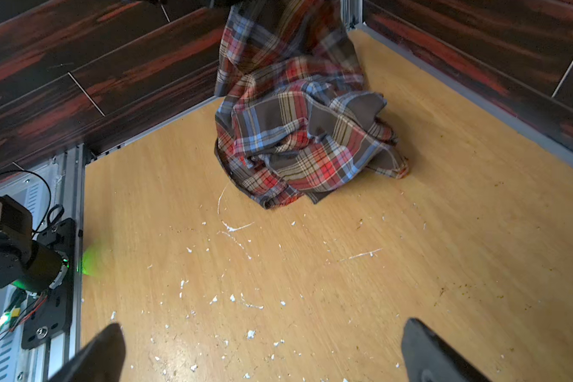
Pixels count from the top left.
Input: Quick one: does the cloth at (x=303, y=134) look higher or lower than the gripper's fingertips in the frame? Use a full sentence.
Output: In the frame, the cloth at (x=303, y=134) appears higher than the gripper's fingertips.
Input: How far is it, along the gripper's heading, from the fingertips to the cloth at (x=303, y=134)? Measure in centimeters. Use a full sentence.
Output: Looking down the gripper's axis, the fingertips are behind the cloth by 32.0 cm.
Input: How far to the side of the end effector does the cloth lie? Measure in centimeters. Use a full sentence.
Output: In the left-right direction, the cloth is displaced from the claw by 7.3 cm right.
